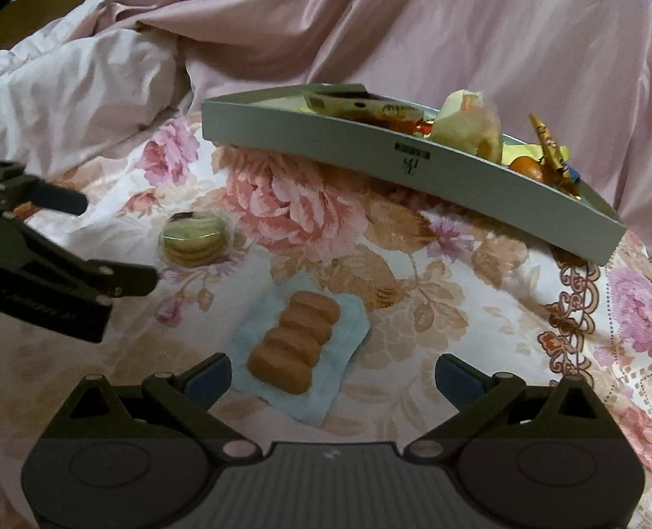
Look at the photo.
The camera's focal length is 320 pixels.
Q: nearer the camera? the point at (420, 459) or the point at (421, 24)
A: the point at (420, 459)
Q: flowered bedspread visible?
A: yes
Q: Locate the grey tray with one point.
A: (372, 153)
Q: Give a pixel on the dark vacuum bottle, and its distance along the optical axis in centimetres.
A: not in view
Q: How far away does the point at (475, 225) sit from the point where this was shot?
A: 20.9 cm
